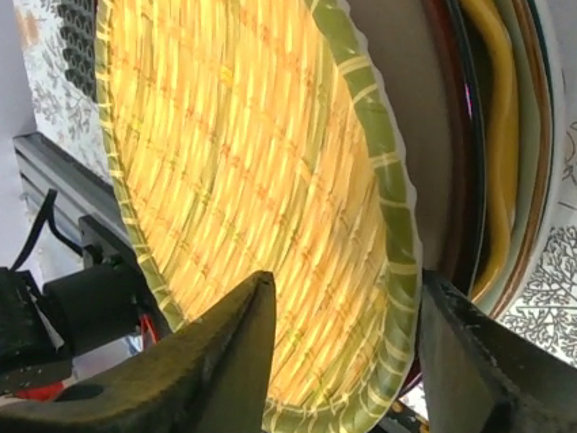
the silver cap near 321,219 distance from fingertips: not in the image
the pale plate near 557,95 distance from viewpoint: 15.0 cm
